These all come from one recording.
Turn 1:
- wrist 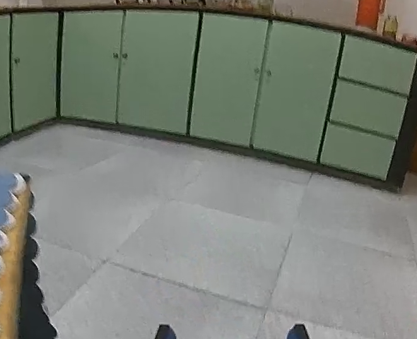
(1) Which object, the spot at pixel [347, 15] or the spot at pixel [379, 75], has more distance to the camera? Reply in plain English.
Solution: Depth comparison of the spot at pixel [347, 15] and the spot at pixel [379, 75]: the farther is the spot at pixel [347, 15].
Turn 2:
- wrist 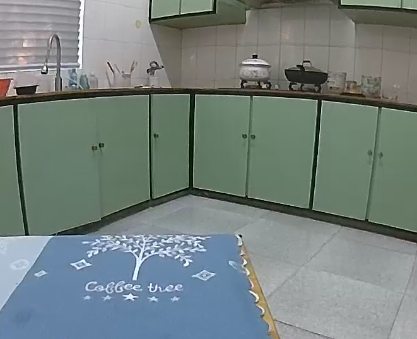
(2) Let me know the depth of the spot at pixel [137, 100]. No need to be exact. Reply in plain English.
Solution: The depth of the spot at pixel [137, 100] is 8ft.
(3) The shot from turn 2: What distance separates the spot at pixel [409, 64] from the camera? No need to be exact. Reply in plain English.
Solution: The camera is separated from the spot at pixel [409, 64] by 8ft.
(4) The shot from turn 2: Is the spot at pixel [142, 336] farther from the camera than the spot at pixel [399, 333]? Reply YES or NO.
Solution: NO
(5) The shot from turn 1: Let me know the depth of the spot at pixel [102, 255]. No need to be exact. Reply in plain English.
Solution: The spot at pixel [102, 255] sits 4ft from the camera.
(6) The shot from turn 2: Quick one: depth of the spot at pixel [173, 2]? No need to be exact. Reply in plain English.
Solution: The spot at pixel [173, 2] is at a depth of 10ft.
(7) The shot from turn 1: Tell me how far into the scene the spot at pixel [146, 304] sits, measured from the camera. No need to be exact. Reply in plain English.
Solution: The depth of the spot at pixel [146, 304] is 3ft.
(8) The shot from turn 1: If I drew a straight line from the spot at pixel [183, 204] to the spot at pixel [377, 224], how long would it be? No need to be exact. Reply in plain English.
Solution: In the real scene, the spot at pixel [183, 204] and the spot at pixel [377, 224] are separated by 3ft, point to point.
